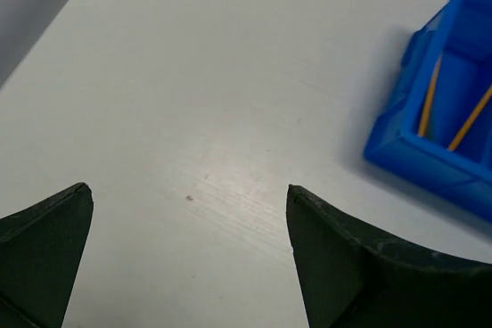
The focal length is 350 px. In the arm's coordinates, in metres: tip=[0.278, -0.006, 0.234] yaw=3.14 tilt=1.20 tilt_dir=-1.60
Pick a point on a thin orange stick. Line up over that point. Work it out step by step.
Thin orange stick: at (455, 143)
Going straight down, the gripper lands at: (178, 236)
Gap right in the image ≈ 0.305 m
Gap up in the image ≈ 0.101 m
Image right, in the arm's axes = (cos(yaw), sin(yaw)) = (cos(3.14), sin(3.14)) = (-1.000, 0.002)
Image up, in the arm's axes = (-sin(yaw), cos(yaw)) = (-0.002, -1.000)
Move = gap right · image right + gap up · image up = 0.305 · (-1.000, 0.002) + 0.101 · (-0.002, -1.000) = (-0.305, -0.100) m
New position = tip + move = (0.278, -0.006) + (-0.305, -0.100) = (-0.027, -0.106) m
Distance to move = √((-0.305)² + (-0.100)²) = 0.321 m
Lined up to begin with (within 0.02 m)? 0.321 ≥ 0.02, so no
